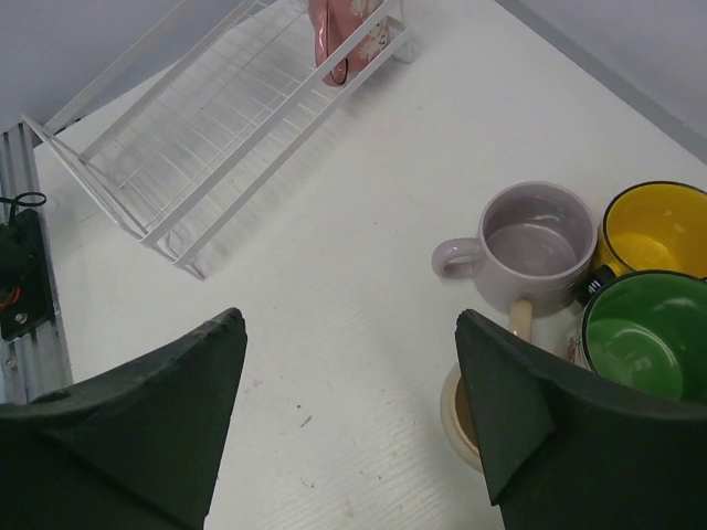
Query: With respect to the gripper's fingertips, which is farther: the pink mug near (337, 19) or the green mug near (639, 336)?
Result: pink mug
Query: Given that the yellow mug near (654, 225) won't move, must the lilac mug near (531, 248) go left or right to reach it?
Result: right
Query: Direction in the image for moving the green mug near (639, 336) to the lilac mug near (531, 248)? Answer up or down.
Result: up
